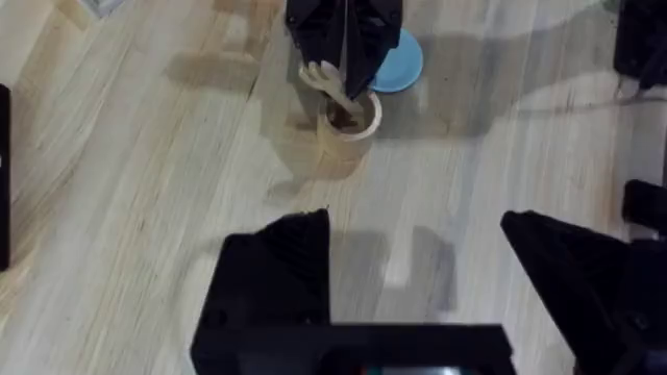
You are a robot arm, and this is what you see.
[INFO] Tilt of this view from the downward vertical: 14°
